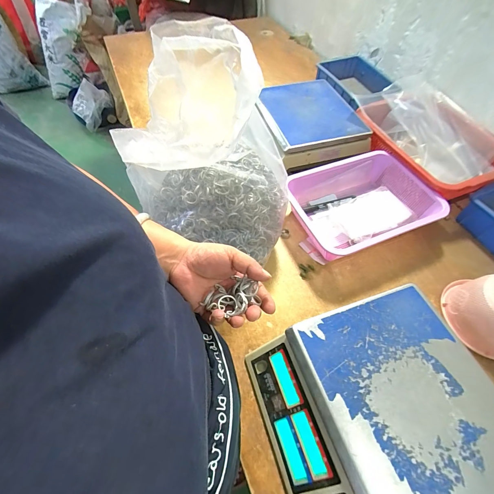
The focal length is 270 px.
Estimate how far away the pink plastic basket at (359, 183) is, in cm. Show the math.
Edges: (316, 249), (446, 200)
Actual size ≈ 31.8 cm
Size in the image = √((446 - 316)² + (249 - 200)²) = 139 px
Depth = focal length × actual size / size in the image = 270 × 31.8 / 139 = 61.8 cm
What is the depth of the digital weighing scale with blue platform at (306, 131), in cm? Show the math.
Edges: (262, 90), (369, 149)
Actual size ≈ 33.4 cm
Size in the image = √((369 - 262)² + (149 - 90)²) = 122 px
Depth = focal length × actual size / size in the image = 270 × 33.4 / 122 = 73.9 cm
